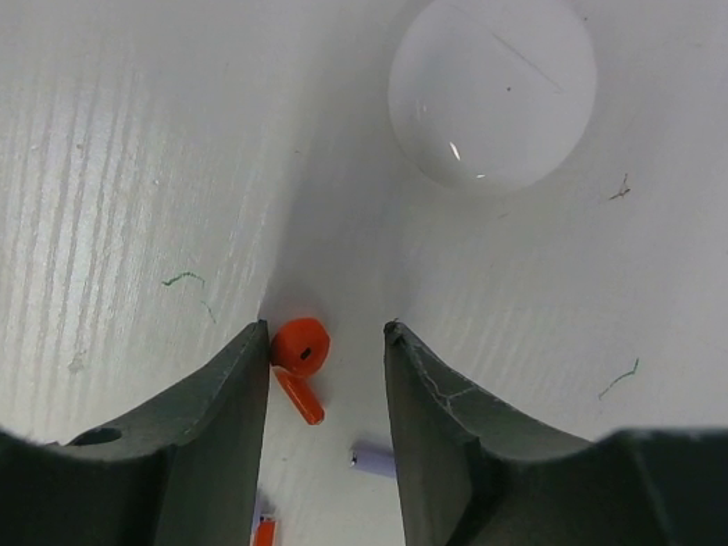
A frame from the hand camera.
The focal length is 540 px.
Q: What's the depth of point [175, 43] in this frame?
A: That's 5.0 in.
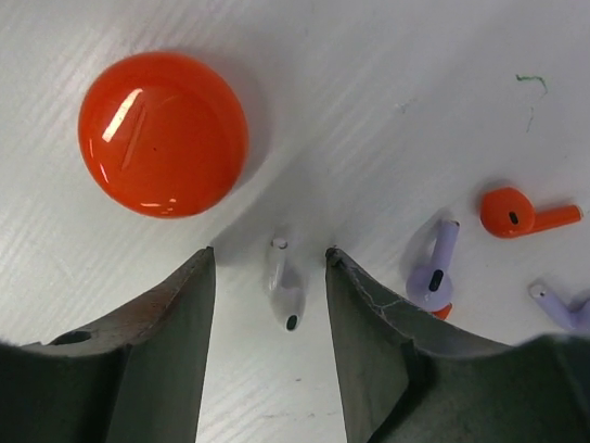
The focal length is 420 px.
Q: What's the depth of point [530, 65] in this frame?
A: That's 4.9 in.
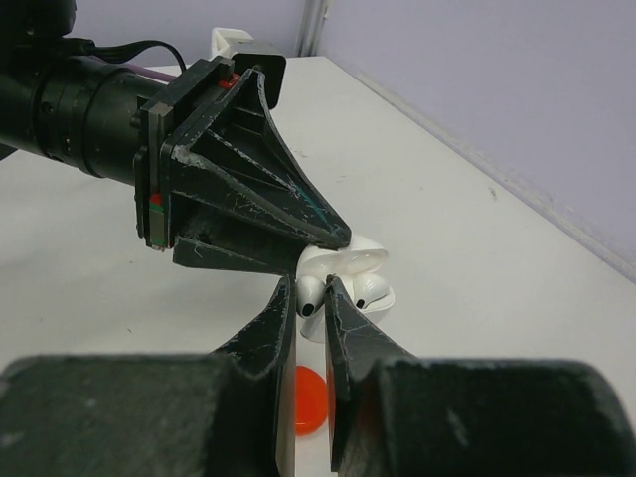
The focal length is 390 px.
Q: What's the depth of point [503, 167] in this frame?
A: That's 23.4 in.
